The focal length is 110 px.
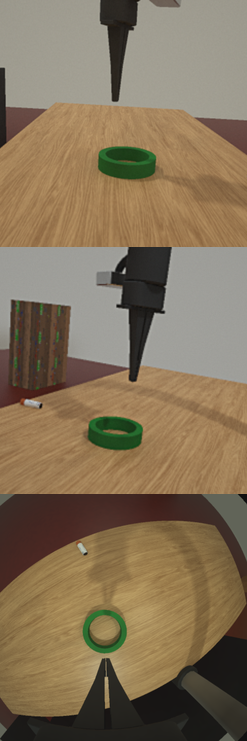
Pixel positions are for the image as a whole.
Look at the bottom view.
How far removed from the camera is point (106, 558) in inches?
10.23

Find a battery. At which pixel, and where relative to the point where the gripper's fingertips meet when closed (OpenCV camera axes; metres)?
(82, 548), offset (-0.077, -0.245, 0.081)

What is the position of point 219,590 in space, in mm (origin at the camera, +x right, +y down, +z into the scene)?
(400, -105, 331)

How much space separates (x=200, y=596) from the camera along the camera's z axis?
31.1cm

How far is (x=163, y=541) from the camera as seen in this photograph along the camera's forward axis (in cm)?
28.5

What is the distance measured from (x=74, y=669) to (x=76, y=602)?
178mm

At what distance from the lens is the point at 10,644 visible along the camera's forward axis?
0.713 feet

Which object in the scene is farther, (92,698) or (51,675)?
(51,675)

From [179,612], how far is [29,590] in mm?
435

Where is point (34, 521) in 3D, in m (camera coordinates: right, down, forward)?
(-1.205, -1.413, 0.776)

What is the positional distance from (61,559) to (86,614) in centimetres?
17.4

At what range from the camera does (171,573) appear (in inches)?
11.40

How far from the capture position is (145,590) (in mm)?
278

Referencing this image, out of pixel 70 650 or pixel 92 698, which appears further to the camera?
pixel 70 650

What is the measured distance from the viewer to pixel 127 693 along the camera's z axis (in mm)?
282

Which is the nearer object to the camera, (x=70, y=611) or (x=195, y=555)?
(x=70, y=611)

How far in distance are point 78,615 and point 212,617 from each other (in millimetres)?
446

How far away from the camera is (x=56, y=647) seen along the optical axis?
24.7cm
